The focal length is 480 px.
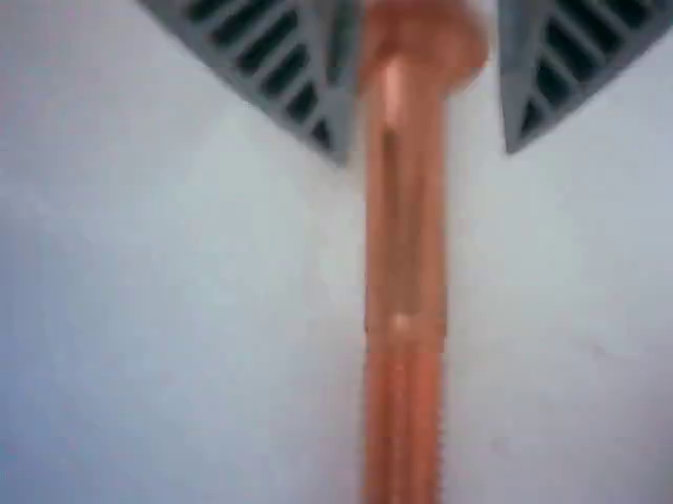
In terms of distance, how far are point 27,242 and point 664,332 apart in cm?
19.6

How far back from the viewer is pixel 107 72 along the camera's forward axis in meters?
0.137

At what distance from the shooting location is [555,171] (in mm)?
122

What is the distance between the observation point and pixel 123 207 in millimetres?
150

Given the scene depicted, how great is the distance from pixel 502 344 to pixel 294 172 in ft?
0.256

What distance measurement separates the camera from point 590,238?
125 mm

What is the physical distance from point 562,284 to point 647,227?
0.97 inches

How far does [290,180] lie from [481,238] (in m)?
0.055

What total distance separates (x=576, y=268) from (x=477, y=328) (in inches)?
1.22

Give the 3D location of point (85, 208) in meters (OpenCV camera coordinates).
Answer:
(-0.076, -0.012, 0.153)

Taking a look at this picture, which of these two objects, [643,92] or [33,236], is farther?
[33,236]

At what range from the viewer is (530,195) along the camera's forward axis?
0.125 m

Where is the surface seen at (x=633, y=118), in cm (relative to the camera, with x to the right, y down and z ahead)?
(7.3, -3.0, 11.3)

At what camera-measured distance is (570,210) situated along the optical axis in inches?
4.88

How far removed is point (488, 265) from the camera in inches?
5.24

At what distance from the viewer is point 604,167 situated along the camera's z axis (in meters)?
0.119

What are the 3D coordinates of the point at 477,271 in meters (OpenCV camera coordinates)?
(0.043, 0.007, 0.134)

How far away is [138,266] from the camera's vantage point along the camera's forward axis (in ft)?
0.513

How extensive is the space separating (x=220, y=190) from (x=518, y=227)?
8.4 cm
